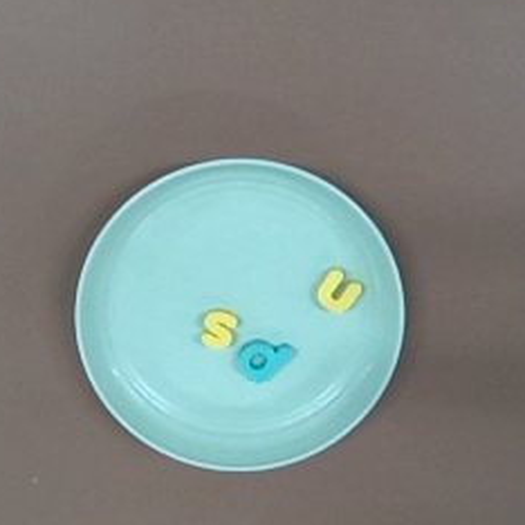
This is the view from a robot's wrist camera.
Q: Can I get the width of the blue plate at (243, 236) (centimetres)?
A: Just about 19.6 cm.
